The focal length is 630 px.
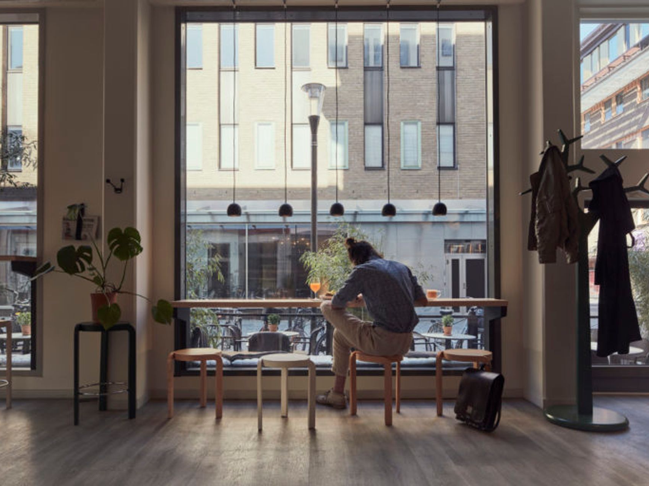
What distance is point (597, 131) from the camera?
575 centimetres

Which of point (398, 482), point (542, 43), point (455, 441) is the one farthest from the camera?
point (542, 43)

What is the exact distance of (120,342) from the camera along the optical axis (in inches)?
208

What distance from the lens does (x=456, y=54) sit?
6104 mm

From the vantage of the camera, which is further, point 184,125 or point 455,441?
point 184,125

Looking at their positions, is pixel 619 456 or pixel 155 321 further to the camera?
pixel 155 321

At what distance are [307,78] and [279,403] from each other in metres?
3.13

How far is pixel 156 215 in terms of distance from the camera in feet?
19.2

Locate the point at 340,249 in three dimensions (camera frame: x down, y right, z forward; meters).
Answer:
(0.06, 0.15, 6.03)

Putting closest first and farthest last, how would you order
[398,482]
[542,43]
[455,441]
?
1. [398,482]
2. [455,441]
3. [542,43]

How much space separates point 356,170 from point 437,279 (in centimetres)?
133

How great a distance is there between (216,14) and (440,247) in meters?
3.06

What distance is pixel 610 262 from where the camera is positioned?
15.9 ft

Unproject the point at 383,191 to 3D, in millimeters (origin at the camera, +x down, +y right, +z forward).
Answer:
(-510, 580, 6276)

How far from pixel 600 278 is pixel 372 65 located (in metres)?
2.91

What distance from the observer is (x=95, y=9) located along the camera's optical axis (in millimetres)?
5845

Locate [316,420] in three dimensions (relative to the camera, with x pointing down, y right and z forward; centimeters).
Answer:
(139, -6, 494)

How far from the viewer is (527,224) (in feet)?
19.1

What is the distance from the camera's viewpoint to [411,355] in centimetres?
583

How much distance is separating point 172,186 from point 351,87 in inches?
78.3

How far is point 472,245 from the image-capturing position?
237 inches

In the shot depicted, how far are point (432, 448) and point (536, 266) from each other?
2070mm

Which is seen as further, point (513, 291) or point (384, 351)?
point (513, 291)
